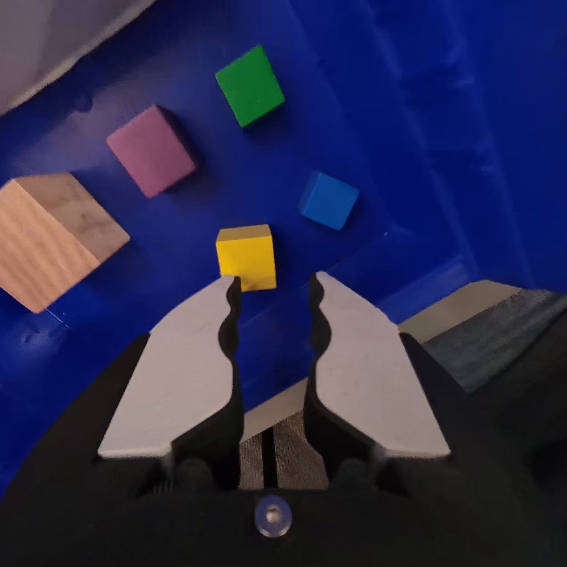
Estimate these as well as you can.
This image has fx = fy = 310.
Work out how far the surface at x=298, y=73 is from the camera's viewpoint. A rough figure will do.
The range from the camera to the surface at x=298, y=73 is 0.14 metres.
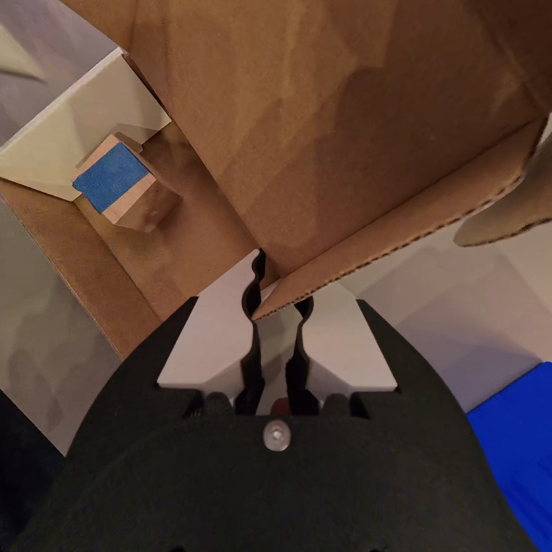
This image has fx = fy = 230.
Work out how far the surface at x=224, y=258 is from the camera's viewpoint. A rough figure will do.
The range from the camera to the surface at x=224, y=258 is 0.18 metres.
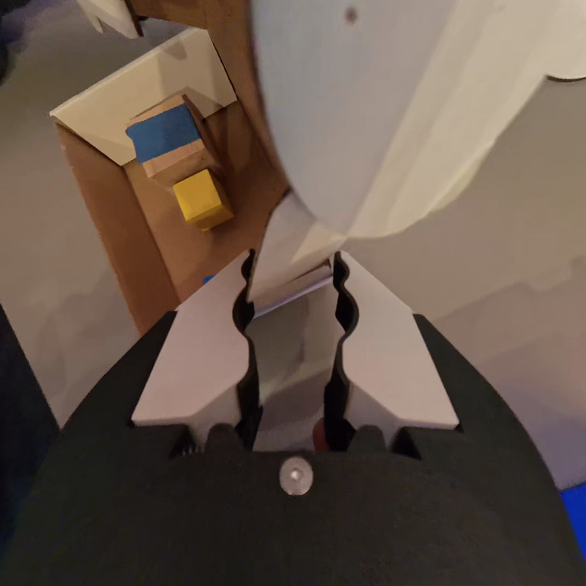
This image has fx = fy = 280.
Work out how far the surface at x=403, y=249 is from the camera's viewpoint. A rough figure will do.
The range from the camera to the surface at x=403, y=249 is 0.19 metres.
